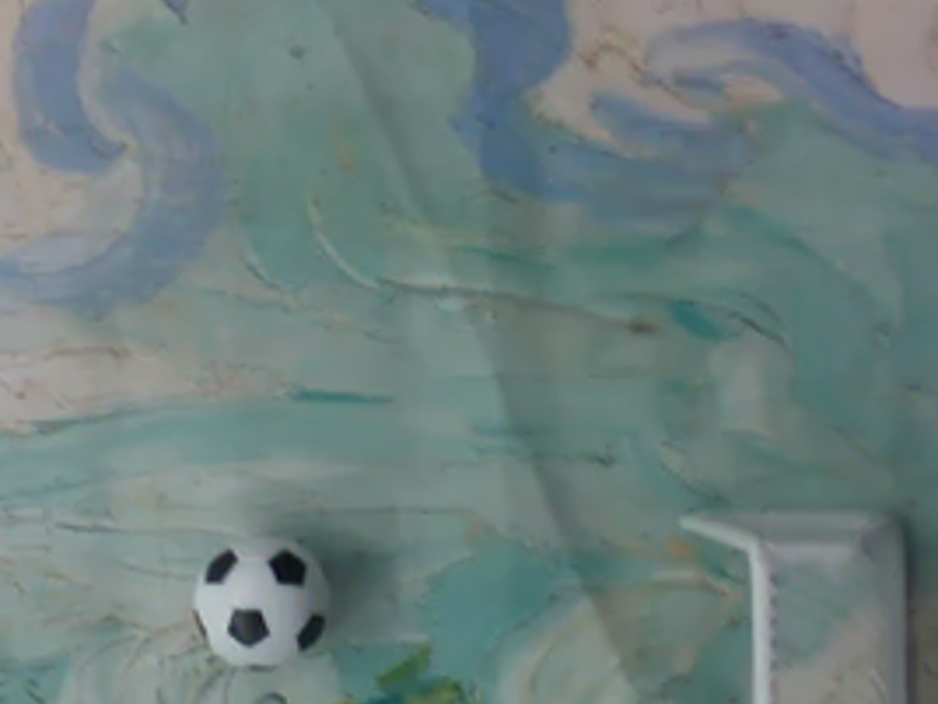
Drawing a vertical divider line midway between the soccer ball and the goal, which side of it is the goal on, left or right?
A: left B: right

B

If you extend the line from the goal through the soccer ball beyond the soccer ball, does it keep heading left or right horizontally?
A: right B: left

B

